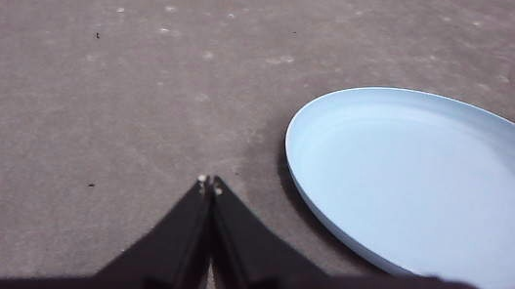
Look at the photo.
lateral delta fingertips to the plate at <412, 185>
In metres, please. A rough figure will do. Format: JSON Use signs: + is right. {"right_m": 0.14}
How much reach is still needed along the approach axis to get level with the plate at <412, 185>? In metres, please. A rough figure will do. Format: JSON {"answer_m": 0.16}
